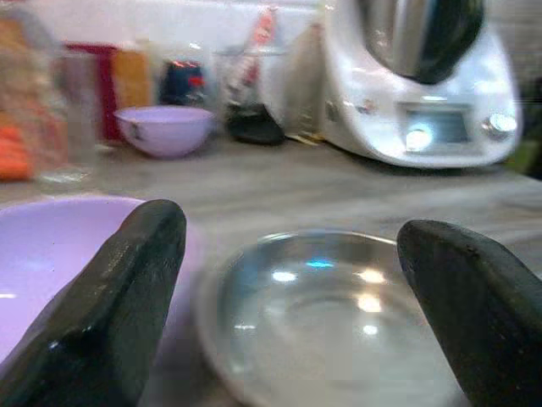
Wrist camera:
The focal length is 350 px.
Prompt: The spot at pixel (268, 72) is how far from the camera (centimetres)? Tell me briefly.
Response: Along the camera's viewing axis, the spot at pixel (268, 72) is 62.5 cm out.

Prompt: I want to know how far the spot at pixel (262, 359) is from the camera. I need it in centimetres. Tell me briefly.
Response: Along the camera's viewing axis, the spot at pixel (262, 359) is 18.2 cm out.

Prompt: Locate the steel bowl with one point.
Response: (323, 314)

